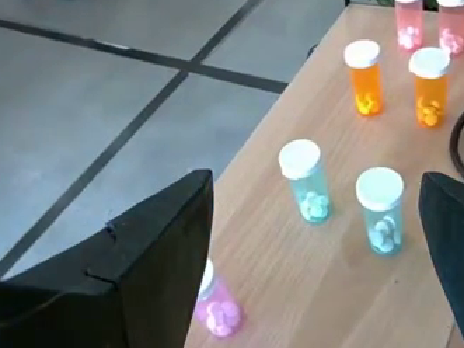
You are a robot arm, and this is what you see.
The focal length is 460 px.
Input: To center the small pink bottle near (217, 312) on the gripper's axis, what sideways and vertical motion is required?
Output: left 4.9cm / down 14.3cm
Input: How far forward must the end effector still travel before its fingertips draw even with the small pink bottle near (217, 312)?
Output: 11.2cm
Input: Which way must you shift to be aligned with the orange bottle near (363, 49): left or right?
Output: right
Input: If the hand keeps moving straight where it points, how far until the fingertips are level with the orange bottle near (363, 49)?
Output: 24.5cm
